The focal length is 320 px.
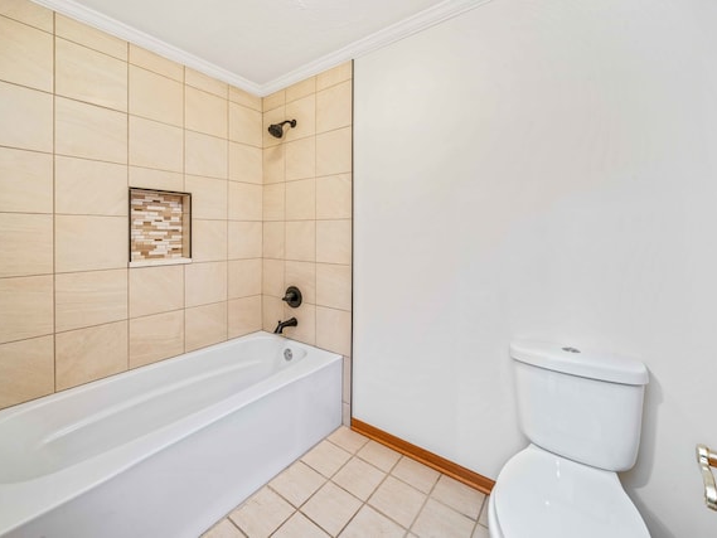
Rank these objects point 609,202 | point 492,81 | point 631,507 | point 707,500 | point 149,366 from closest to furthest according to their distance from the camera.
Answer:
1. point 707,500
2. point 631,507
3. point 609,202
4. point 492,81
5. point 149,366

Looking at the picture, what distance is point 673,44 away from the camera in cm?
116

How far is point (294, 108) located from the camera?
7.36 feet

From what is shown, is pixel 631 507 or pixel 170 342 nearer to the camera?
pixel 631 507

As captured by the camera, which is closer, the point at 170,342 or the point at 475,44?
the point at 475,44

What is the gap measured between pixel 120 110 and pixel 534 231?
2240 mm

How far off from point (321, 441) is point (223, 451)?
0.69 m

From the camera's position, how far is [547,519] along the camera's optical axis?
0.96 m

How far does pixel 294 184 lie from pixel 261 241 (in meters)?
0.56

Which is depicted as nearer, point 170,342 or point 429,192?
point 429,192

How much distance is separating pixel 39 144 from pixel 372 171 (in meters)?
1.65

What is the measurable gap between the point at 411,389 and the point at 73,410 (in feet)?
5.81

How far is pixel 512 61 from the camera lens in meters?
1.45

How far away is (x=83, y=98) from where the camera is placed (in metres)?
1.58

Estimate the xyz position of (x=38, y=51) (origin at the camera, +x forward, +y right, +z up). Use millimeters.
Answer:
(1440, -1508, 1025)

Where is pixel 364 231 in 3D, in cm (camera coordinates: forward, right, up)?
(193, 3, 23)

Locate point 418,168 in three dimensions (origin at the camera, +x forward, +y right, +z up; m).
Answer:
(1.72, 0.32, 0.54)

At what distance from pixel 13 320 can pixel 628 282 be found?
8.66 ft

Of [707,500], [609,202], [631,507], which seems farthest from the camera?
[609,202]

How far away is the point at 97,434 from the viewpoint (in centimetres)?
162

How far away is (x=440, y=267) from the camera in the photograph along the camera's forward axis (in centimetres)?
167

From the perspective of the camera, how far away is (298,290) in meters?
2.27

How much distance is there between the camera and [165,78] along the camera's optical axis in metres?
1.90
